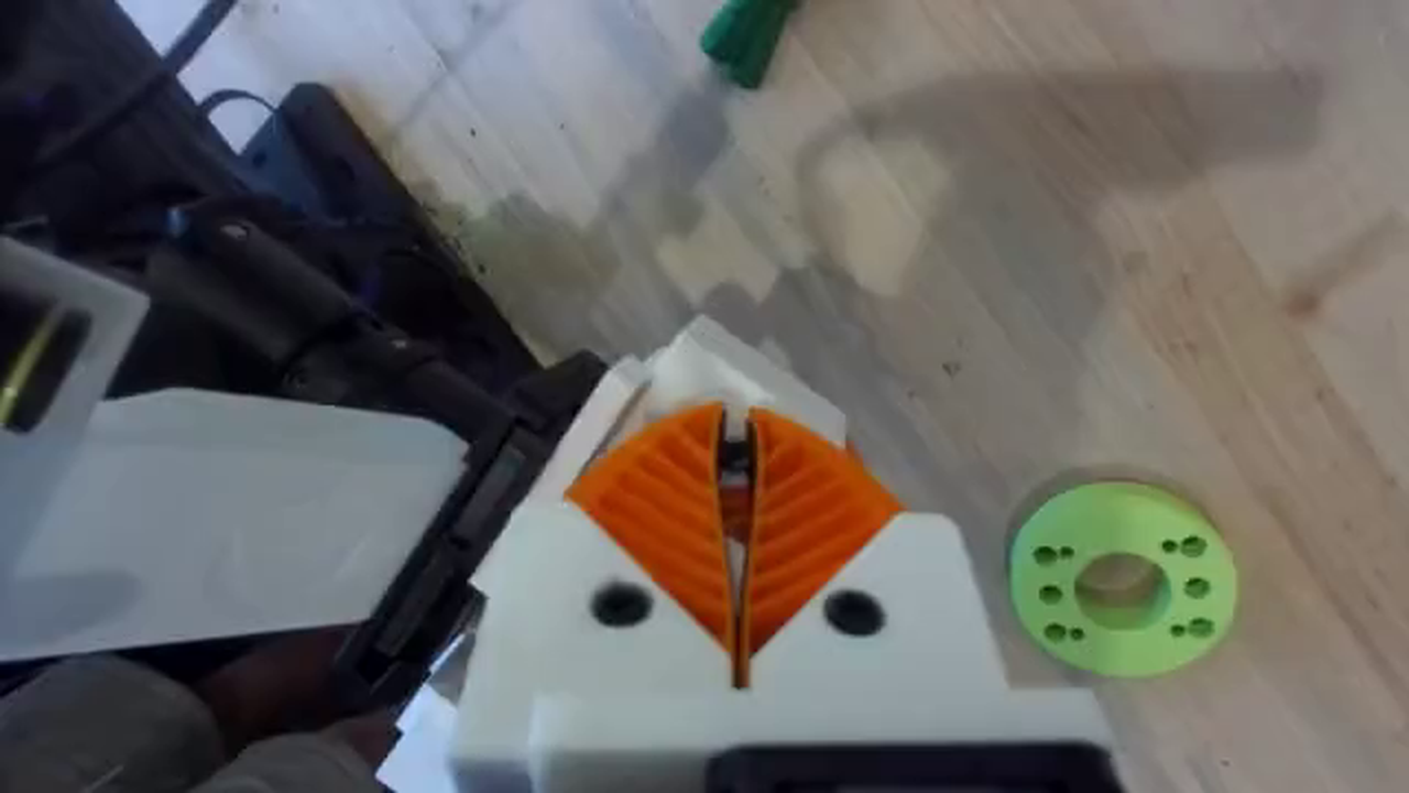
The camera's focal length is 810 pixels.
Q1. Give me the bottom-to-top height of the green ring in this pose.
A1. The green ring rises 0.8 in from the table.

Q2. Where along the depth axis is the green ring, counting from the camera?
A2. The distance between the lens and the green ring is 13.4 in.

